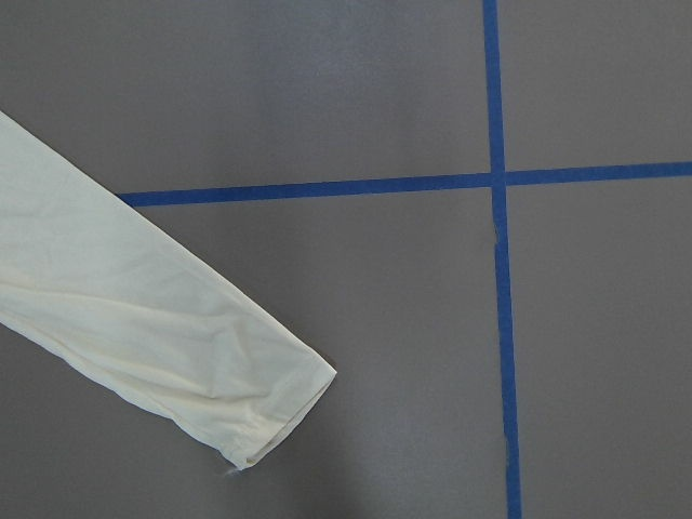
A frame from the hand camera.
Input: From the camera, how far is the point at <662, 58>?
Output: 35.2 centimeters.
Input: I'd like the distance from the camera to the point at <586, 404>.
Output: 35.4 centimeters.
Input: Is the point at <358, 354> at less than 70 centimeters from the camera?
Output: Yep.
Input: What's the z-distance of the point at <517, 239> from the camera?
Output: 35.4 centimeters.
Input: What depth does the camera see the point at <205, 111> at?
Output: 35.4 centimeters.
